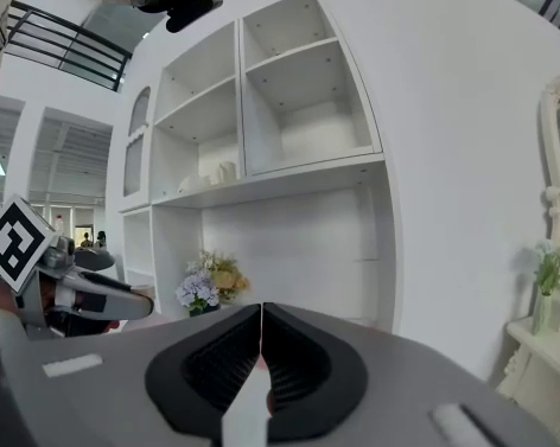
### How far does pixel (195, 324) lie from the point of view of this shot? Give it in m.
Estimated at 0.07 m.

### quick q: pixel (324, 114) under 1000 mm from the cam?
Yes

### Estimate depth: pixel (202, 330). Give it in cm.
7 cm or so.

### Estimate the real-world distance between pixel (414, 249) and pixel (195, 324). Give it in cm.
Estimated: 58 cm.

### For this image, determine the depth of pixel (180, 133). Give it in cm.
Somewhere near 59 cm.

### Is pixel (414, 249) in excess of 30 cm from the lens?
Yes

